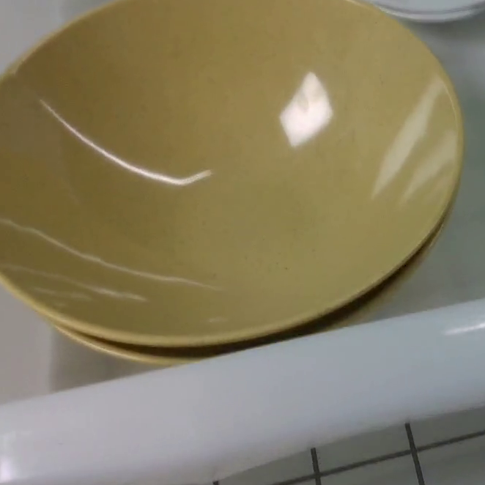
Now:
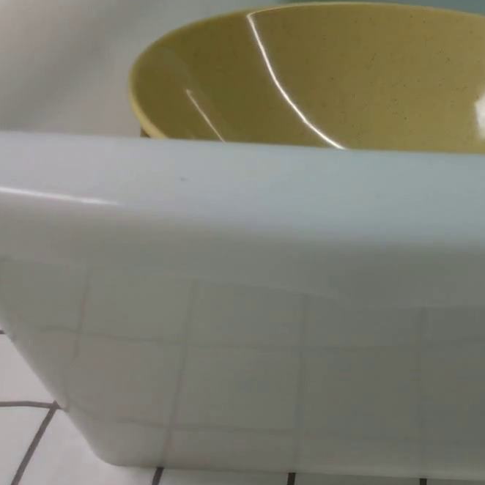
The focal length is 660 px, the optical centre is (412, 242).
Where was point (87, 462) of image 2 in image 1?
out of view
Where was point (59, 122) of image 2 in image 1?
out of view
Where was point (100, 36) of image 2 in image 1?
out of view
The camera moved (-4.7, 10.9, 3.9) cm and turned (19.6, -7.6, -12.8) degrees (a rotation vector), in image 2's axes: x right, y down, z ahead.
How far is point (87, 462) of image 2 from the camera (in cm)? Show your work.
In image 1: out of view, so can't triangulate
Depth ≈ 24.6 cm
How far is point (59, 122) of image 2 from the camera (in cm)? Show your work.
In image 1: out of view, so can't triangulate
Depth ≈ 23.5 cm
